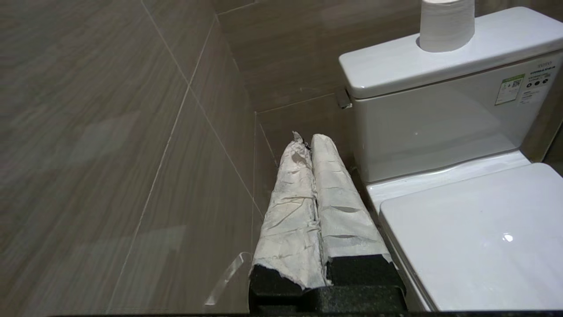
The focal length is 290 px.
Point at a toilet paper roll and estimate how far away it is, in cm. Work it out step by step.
Pixel: (446, 14)
Endpoints: (420, 26), (474, 26)
Span in the image = 474 - 420 = 54 px
Actual span ≈ 10.5 cm
Distance from the camera = focal length * actual span / span in the image = 290 * 10.5 / 54 = 56.4 cm
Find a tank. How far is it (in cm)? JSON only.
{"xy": [446, 107], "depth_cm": 61.6}
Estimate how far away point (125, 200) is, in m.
0.252
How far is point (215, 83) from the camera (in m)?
0.566
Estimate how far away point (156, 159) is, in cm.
31.3
